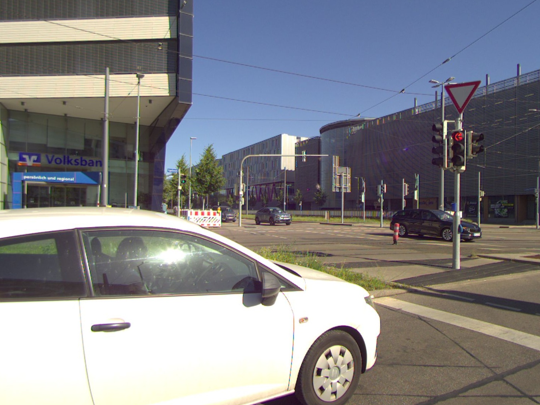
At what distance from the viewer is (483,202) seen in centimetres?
6642

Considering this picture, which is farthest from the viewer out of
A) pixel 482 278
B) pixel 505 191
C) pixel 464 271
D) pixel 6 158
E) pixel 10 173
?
pixel 505 191

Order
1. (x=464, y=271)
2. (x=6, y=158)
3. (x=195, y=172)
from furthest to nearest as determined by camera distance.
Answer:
(x=195, y=172) → (x=6, y=158) → (x=464, y=271)

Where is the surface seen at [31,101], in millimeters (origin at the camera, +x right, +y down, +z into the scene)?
(-17268, -7044, 27518)

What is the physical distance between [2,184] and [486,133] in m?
69.9

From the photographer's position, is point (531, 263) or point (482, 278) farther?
point (531, 263)

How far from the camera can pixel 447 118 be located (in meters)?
9.12

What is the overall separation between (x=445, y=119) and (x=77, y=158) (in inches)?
1183

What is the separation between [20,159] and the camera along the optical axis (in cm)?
2938

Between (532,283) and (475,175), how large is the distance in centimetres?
6892

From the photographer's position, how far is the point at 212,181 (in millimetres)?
35783

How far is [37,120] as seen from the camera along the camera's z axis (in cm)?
3036

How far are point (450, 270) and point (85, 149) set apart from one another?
35024 mm

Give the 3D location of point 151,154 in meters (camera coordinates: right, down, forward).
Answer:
(-9.78, -3.81, 31.30)

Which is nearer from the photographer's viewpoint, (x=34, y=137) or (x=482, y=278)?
(x=482, y=278)

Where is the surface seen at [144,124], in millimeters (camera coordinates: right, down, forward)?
(-11280, -6797, 34036)

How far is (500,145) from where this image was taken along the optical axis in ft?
209

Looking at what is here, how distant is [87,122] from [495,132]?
63.4 m

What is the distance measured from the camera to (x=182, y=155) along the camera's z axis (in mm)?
45197

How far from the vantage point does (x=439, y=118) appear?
9.00 meters

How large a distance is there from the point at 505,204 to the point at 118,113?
203ft

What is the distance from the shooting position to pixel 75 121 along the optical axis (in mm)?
31555

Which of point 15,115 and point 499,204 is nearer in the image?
point 15,115
